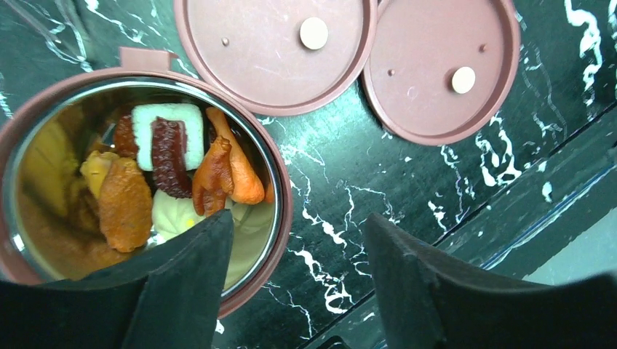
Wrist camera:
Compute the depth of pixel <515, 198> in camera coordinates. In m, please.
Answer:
about 0.337 meters
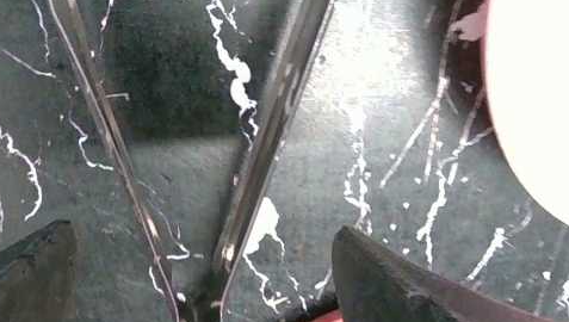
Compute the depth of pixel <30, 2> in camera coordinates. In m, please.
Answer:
about 0.143 meters
